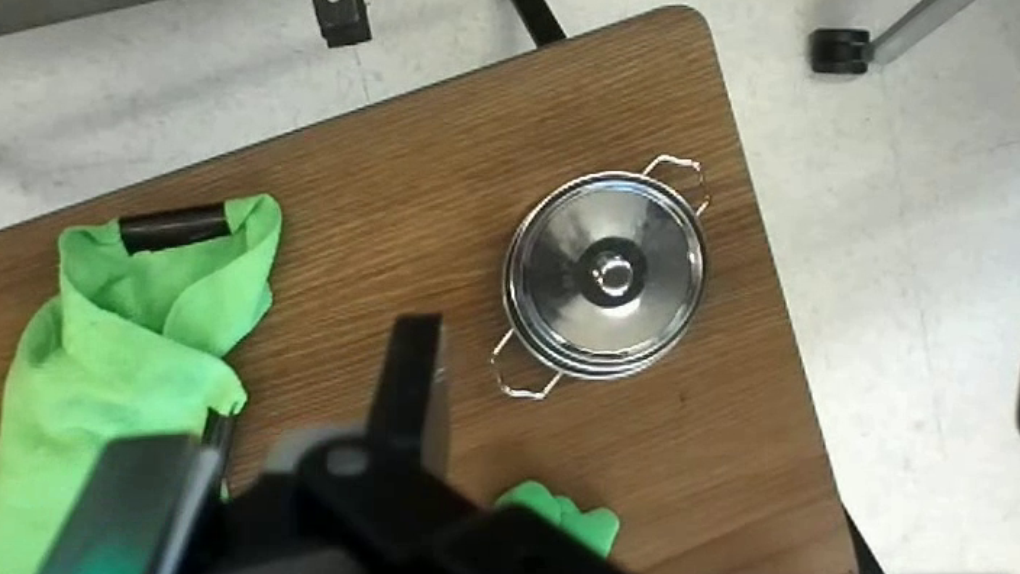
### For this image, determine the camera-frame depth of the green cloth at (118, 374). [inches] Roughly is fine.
The camera is 18 in from the green cloth at (118, 374).

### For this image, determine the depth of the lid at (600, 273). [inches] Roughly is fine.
The camera is 20 in from the lid at (600, 273).

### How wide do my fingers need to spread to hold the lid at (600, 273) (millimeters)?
Maybe 97 mm.

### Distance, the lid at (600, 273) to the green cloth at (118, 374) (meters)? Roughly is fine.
Estimated: 0.22 m.

